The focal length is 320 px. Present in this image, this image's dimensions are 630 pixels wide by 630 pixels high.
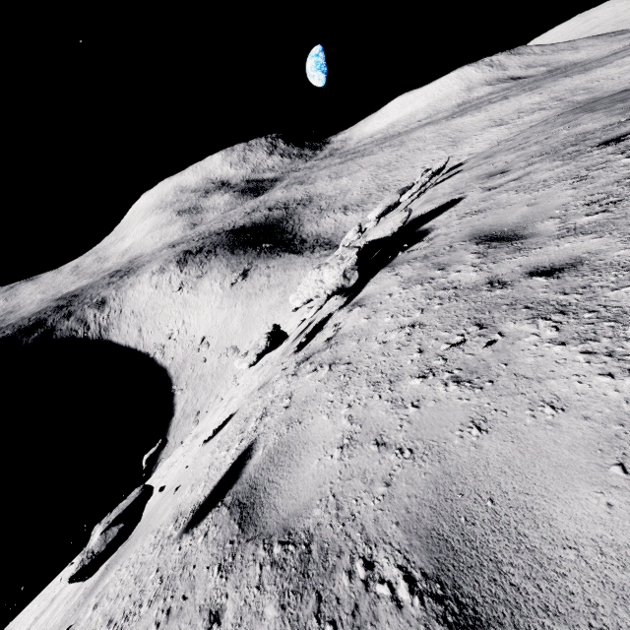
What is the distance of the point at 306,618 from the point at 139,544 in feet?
9.42

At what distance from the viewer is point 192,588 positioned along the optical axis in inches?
69.7

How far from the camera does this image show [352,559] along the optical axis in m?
1.49

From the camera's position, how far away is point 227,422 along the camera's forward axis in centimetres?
522

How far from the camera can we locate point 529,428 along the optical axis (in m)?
1.60

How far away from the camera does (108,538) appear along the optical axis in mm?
2260

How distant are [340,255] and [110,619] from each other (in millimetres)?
4903

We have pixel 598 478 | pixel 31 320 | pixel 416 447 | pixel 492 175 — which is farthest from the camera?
pixel 31 320

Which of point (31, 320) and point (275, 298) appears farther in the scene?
point (31, 320)

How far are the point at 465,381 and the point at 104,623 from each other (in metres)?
3.05

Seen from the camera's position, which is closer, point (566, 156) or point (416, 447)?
point (416, 447)

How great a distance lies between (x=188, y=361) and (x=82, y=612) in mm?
53034

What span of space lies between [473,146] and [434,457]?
76.6m

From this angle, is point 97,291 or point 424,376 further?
point 97,291

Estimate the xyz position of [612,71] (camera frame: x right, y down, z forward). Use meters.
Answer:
(54.98, -44.98, 58.16)

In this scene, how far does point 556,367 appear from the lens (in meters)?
1.83

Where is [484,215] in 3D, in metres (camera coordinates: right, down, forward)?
(2.67, -1.57, 4.95)

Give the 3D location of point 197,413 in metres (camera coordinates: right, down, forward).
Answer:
(-14.28, 12.01, 38.25)

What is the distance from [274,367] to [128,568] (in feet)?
11.8

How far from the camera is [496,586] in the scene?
45.3 inches

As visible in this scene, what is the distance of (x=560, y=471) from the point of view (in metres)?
1.37

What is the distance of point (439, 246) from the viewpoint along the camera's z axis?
476cm

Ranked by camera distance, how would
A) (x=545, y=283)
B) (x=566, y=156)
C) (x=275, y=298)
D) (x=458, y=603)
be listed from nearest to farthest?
(x=458, y=603) → (x=545, y=283) → (x=566, y=156) → (x=275, y=298)
